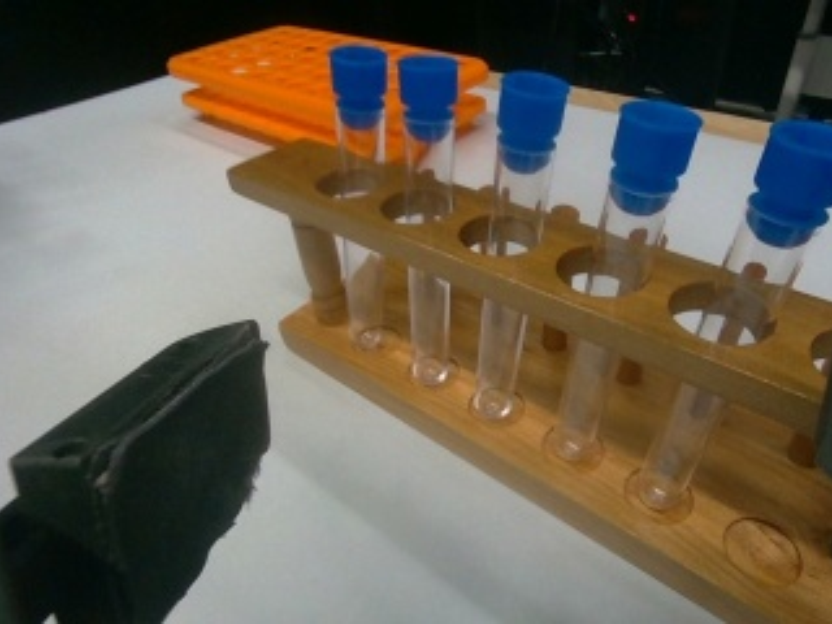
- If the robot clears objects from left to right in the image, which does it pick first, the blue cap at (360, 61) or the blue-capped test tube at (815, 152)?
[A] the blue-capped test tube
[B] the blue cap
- [B] the blue cap
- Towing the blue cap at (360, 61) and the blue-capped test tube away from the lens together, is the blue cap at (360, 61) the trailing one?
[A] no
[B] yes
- [A] no
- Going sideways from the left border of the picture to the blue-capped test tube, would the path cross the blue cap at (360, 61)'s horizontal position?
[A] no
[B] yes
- [B] yes
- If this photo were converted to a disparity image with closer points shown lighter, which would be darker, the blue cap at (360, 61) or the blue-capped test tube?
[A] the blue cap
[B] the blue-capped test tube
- [A] the blue cap
